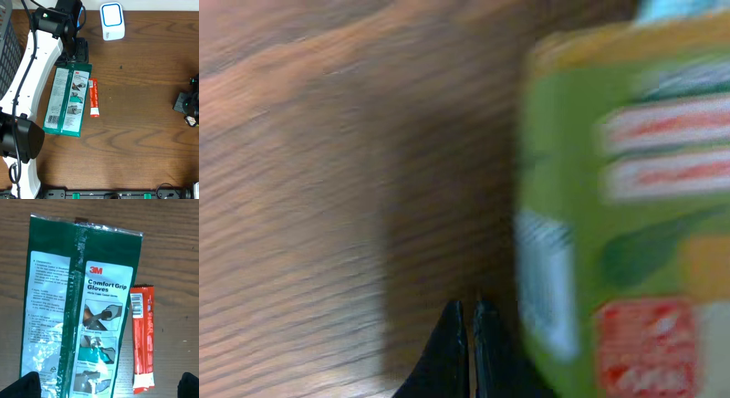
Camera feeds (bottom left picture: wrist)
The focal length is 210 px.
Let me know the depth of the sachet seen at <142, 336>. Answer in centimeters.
28.4 centimeters
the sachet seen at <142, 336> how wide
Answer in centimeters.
2.9 centimeters
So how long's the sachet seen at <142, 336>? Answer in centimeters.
15.8 centimeters
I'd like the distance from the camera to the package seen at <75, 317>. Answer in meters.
0.265 meters
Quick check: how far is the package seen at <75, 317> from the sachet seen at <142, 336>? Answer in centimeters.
9.6 centimeters
